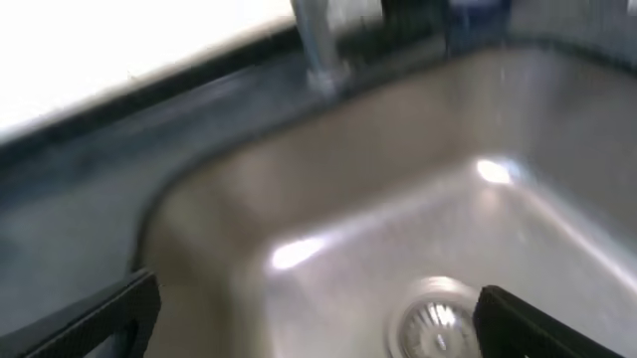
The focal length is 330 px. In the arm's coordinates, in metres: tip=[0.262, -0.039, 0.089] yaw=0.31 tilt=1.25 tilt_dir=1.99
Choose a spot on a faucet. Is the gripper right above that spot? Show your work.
Faucet: at (317, 45)
Going straight down, the gripper lands: below the picture
Offset right in the picture ≈ -0.023 m
Offset up in the picture ≈ 0.283 m
Picture right, in the arm's axes = (cos(yaw), sin(yaw)) = (cos(0.31), sin(0.31)) = (0.952, 0.305)
Picture up, in the arm's axes = (-sin(yaw), cos(yaw)) = (-0.305, 0.952)
Move = offset right × picture right + offset up × picture up = -0.023 × (0.952, 0.305) + 0.283 × (-0.305, 0.952) = (-0.108, 0.262) m
Target = tip + move = (0.262, -0.039) + (-0.108, 0.262) = (0.154, 0.223) m
Distance to move = √((-0.108)² + 0.262²) = 0.283 m
Lined up (within 0.02 m)? 0.283 ≥ 0.02, so no
